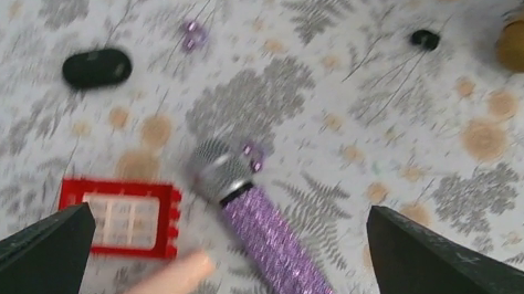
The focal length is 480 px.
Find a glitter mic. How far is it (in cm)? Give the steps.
Pixel: (219, 168)
Edges: (266, 281), (306, 253)
Span in pixels = √((306 - 266)² + (281 - 253)²) = 49 px
True span ≈ 3.9 cm
Depth = focal length · true span / span in pixels = 480 · 3.9 / 49 = 38.2 cm
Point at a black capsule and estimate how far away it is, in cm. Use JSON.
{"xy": [425, 40], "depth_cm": 46.5}
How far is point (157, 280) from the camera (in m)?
0.390
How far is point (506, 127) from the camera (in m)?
0.449
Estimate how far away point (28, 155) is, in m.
0.447
